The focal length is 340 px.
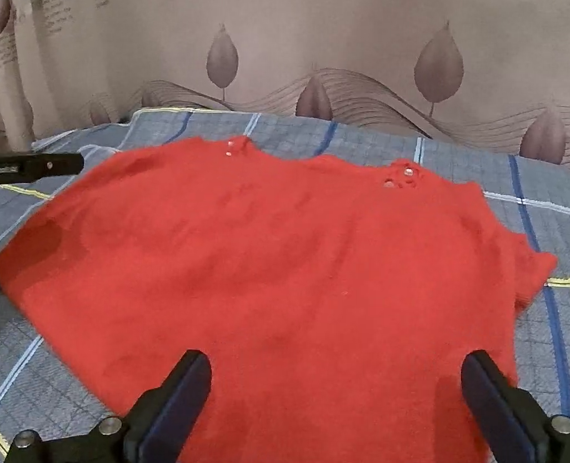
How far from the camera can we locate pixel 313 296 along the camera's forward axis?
18.2cm

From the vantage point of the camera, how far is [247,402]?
0.458ft

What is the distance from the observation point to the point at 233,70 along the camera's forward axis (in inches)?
17.25

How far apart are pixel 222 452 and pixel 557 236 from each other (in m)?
0.291

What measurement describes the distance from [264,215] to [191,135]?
10.36 inches

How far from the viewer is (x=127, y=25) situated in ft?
1.410

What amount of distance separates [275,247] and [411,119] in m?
0.259

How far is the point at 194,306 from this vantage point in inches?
7.53

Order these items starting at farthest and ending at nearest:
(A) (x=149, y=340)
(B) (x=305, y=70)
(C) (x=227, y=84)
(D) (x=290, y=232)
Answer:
(C) (x=227, y=84) → (B) (x=305, y=70) → (D) (x=290, y=232) → (A) (x=149, y=340)

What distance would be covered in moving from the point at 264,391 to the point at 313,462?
0.041 meters

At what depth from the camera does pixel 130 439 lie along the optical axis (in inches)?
2.59

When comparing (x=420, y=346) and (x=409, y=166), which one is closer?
(x=420, y=346)

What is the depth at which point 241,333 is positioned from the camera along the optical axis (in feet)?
0.568

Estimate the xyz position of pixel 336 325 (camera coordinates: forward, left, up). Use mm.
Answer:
(167, -25, -48)

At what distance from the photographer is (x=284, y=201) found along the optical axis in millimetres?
245

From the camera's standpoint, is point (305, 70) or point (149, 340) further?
point (305, 70)

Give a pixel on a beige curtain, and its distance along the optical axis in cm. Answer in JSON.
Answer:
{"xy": [338, 22], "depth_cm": 33.0}

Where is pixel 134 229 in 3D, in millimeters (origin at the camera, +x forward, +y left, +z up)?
(236, 111, 3)
